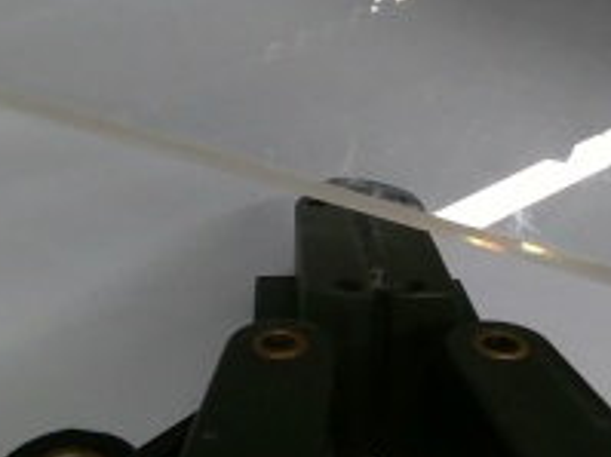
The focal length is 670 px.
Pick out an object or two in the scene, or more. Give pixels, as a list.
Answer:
- metal post cap [373, 191]

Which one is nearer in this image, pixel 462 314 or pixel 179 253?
pixel 462 314

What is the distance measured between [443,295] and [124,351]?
50mm

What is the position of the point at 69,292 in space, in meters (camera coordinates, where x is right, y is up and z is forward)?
(-0.036, -0.010, 0.102)

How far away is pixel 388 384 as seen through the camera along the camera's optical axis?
81 millimetres

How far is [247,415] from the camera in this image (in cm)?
6.3

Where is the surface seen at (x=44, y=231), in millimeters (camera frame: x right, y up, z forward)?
(-41, -1, 104)

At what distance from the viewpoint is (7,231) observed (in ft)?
0.337

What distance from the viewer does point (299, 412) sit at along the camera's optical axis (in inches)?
2.50

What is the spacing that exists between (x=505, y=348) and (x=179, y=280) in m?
0.053

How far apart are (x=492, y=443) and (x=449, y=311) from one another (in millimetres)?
22

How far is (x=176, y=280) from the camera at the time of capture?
0.107m

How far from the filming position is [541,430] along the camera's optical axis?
61 mm

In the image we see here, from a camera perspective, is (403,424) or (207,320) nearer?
(403,424)

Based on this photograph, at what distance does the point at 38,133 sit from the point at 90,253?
2.2 centimetres

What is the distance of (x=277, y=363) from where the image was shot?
0.071 m

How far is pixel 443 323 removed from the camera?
81 mm

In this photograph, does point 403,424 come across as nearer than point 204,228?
Yes
